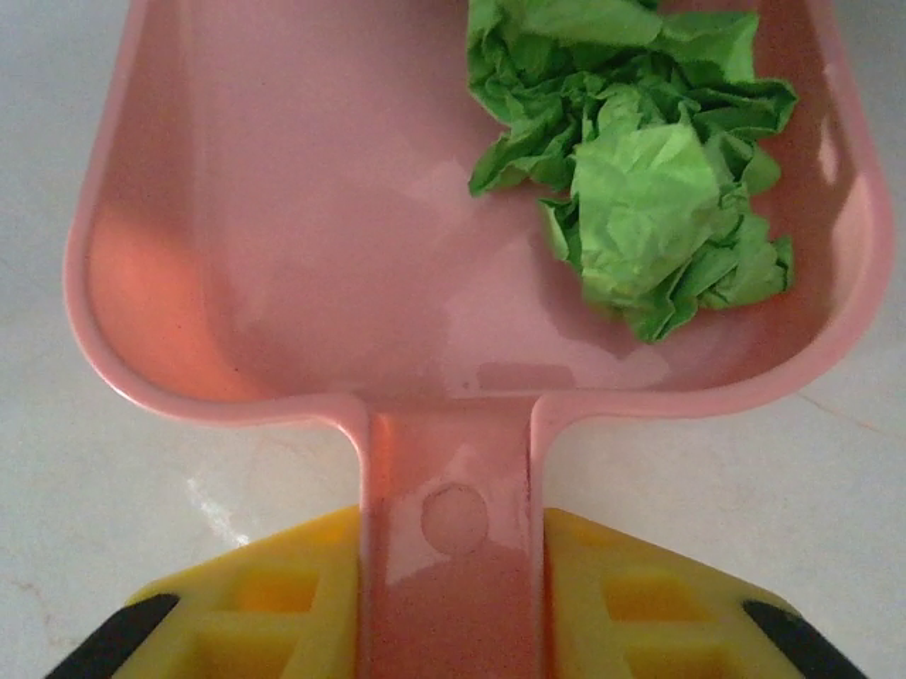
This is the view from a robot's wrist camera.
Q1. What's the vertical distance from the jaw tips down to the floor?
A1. 0.016 meters

